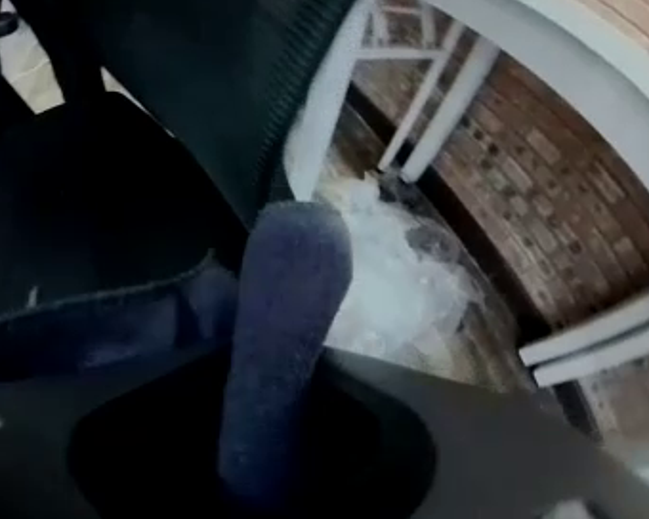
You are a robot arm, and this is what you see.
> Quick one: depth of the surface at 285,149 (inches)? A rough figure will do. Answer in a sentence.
Seen from the camera, the surface at 285,149 lies at a depth of 6 inches.
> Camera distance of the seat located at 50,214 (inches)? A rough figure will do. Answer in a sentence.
The camera depth at the seat located at 50,214 is 10 inches.
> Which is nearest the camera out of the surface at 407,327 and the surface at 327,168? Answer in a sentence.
The nearer to the camera, of the surface at 407,327 and the surface at 327,168, is the surface at 407,327.
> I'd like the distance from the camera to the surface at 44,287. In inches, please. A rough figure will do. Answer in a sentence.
By my estimate, the surface at 44,287 is 8 inches from the camera.
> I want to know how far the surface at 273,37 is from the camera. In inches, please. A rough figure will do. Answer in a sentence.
From where the picture was taken, the surface at 273,37 is about 4 inches away.
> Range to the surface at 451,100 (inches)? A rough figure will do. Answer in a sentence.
Along the camera's viewing axis, the surface at 451,100 is 30 inches out.
